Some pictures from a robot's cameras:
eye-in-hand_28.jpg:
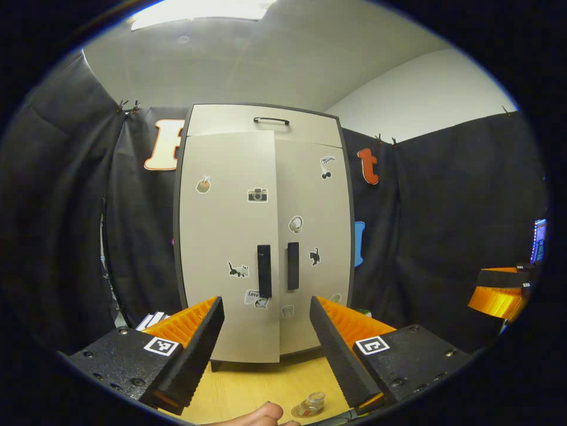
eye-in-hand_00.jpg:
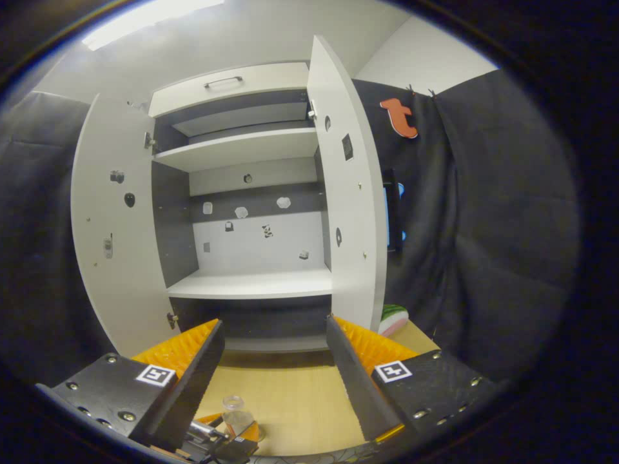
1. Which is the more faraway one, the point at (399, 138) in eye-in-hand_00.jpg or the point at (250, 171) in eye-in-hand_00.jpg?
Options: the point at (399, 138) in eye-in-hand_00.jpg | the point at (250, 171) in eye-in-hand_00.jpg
the point at (399, 138) in eye-in-hand_00.jpg
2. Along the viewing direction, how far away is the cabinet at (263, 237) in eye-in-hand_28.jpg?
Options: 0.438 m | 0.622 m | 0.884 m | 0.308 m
0.438 m
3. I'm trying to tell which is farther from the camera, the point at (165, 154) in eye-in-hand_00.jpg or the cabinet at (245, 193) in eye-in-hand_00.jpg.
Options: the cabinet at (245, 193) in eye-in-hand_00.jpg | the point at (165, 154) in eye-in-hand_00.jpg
the cabinet at (245, 193) in eye-in-hand_00.jpg
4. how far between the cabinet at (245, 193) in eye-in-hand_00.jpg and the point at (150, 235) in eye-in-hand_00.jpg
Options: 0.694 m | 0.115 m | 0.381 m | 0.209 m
0.381 m
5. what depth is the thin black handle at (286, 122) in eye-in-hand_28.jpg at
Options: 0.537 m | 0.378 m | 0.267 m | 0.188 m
0.537 m
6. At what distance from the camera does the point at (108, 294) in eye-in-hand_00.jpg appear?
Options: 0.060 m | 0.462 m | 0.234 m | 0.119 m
0.234 m
